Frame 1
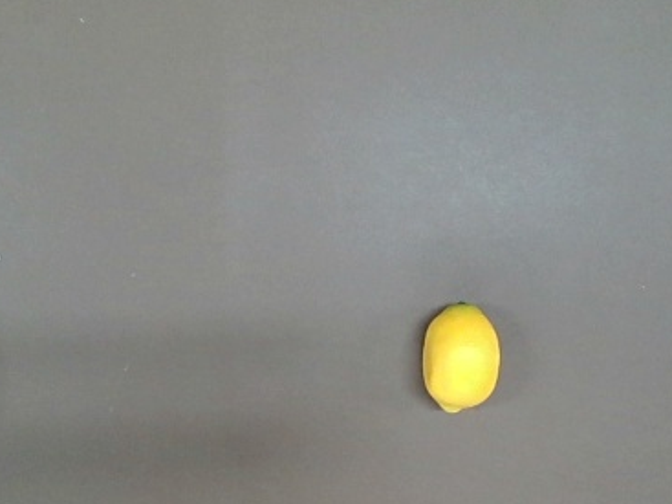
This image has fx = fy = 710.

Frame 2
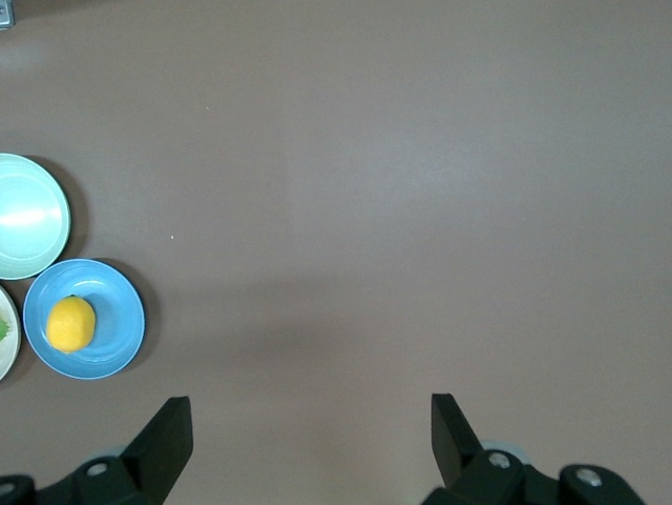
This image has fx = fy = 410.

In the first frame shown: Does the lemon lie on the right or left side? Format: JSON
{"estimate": "right"}
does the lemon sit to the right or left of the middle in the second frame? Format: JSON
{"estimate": "left"}
